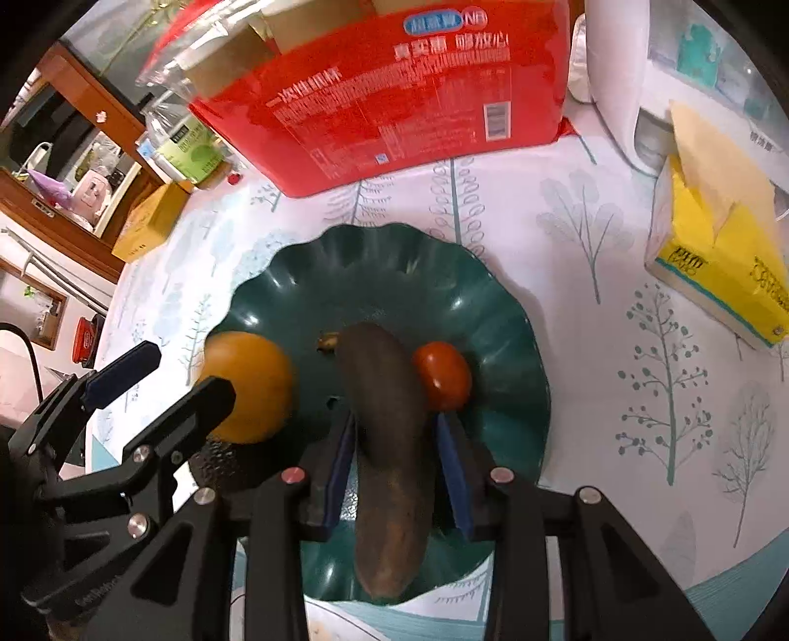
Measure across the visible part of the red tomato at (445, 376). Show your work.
Actual span ≈ 3.7 cm
Opposite edges: (432, 341), (458, 409)
Apparent span = √((458 − 432)² + (409 − 341)²) = 73 px
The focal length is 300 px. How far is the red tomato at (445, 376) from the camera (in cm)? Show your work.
Distance from the camera = focal length × actual span ÷ apparent span = 300 × 3.7 ÷ 73 = 15.2 cm
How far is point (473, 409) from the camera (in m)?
0.154
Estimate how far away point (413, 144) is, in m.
0.207
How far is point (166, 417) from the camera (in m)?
0.079
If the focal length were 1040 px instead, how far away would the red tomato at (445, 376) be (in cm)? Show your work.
Distance from the camera = focal length × actual span ÷ apparent span = 1040 × 3.7 ÷ 73 = 52.7 cm
